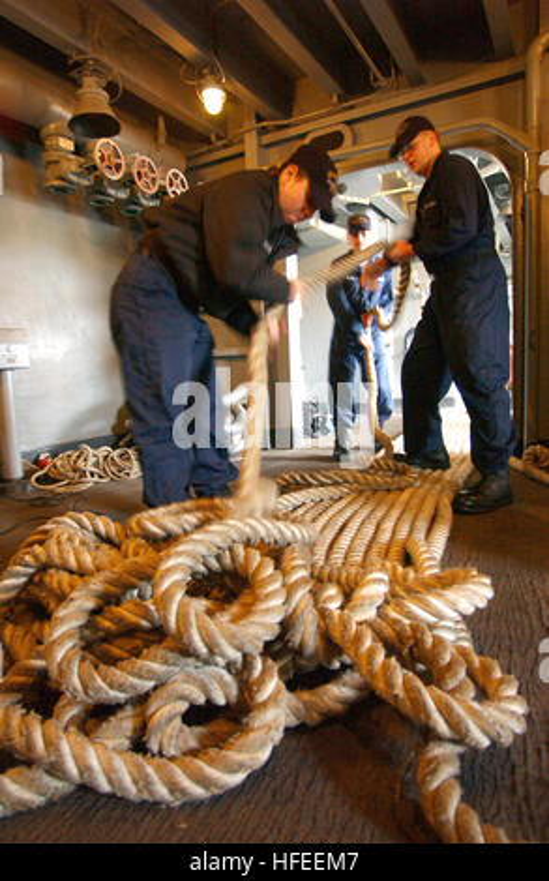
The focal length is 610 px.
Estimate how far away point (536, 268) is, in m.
3.29
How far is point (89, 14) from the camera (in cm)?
330.6
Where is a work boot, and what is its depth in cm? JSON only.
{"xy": [486, 495], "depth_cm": 238.8}
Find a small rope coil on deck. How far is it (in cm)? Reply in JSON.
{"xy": [87, 469], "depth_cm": 341.5}
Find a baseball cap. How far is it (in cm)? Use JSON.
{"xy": [317, 179], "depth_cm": 208.5}
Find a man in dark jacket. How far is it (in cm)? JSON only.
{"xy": [456, 319], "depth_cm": 241.0}
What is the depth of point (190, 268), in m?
2.17
